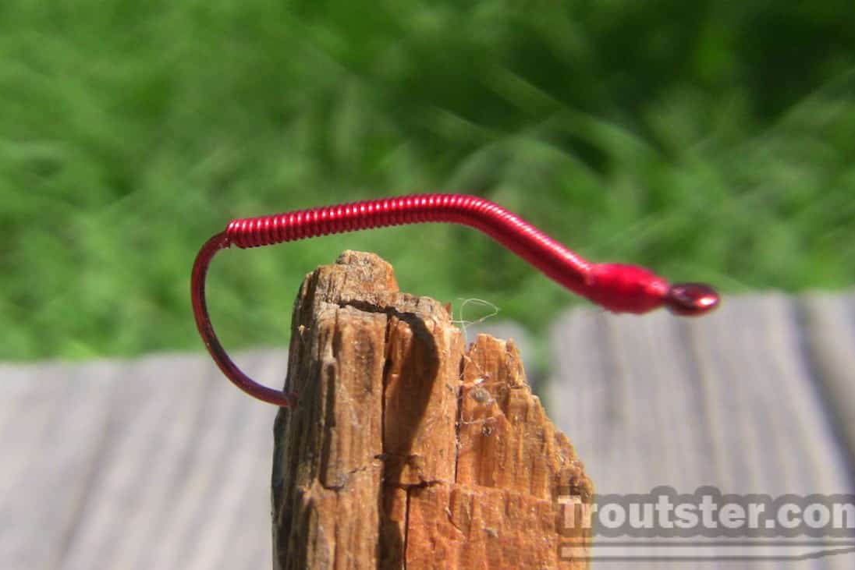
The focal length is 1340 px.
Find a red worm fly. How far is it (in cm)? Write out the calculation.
Location: (442, 210)
Endpoints: (199, 259), (714, 291)
Apparent size = sqrt((714 - 199)^2 + (291 - 259)^2) = 516 px
True size: about 1.9 cm
Depth = focal length * true size / apparent size = 1340 * 1.9 / 516 = 4.9 cm
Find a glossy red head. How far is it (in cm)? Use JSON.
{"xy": [646, 291], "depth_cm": 4.4}
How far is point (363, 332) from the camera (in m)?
0.045
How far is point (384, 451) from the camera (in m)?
0.046
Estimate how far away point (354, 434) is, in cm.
4.5
